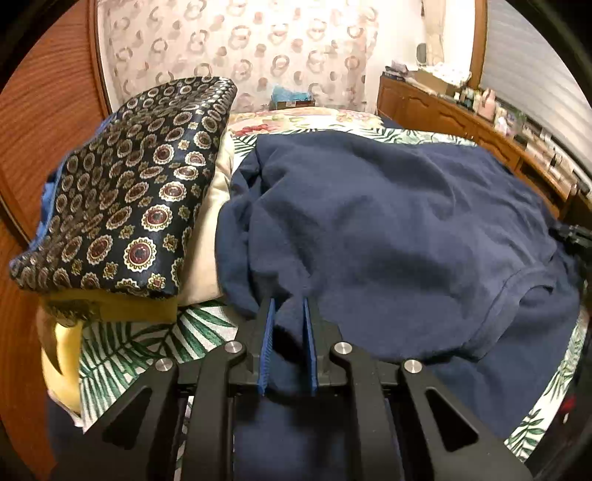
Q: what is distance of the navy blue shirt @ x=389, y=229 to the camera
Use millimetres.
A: Looks like 142 millimetres.
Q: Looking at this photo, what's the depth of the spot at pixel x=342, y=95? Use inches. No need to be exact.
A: Close to 64 inches.
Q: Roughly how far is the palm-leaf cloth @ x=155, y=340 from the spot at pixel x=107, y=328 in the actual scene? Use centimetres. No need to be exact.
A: ~5 centimetres
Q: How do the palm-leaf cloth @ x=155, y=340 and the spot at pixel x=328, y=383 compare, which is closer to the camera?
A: The spot at pixel x=328, y=383 sits closer.
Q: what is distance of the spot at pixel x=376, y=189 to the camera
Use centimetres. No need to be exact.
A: The depth is 17 centimetres.
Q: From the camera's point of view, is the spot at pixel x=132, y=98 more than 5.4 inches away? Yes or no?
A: Yes
